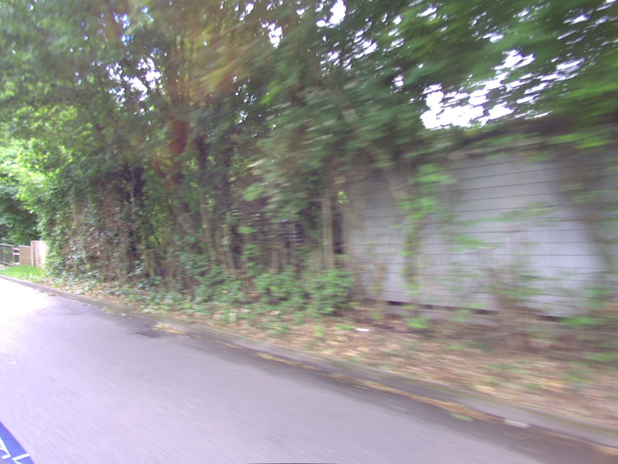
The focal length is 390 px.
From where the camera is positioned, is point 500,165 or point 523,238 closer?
point 523,238

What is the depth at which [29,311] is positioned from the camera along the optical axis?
7.74 metres

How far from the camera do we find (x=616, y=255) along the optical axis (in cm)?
342

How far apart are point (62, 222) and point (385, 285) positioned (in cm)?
1086

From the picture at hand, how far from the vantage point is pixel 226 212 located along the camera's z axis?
677cm

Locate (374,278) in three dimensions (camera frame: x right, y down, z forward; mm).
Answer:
(837, 570, 4951)

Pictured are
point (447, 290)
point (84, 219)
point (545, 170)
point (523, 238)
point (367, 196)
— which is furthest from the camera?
point (84, 219)

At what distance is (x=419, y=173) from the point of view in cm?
458

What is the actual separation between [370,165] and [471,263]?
5.36 ft

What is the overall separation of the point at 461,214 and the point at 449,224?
0.65ft

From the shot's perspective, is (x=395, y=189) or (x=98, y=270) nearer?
(x=395, y=189)

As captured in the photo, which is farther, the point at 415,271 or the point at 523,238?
the point at 415,271

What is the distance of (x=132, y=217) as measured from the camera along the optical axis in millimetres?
8620

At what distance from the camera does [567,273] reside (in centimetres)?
424

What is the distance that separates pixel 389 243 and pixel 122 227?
6.58 meters

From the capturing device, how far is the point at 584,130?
3.31m

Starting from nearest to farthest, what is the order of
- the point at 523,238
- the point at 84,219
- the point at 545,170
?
the point at 545,170 → the point at 523,238 → the point at 84,219

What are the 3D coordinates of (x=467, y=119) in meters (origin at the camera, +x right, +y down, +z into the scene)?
(1.52, -1.04, 3.75)

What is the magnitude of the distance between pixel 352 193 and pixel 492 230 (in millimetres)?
1713

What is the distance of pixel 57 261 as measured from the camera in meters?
12.0

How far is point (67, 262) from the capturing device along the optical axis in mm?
11745

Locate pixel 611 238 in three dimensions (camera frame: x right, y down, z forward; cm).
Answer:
(260, 5, 342)

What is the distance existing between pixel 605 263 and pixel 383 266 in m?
2.24
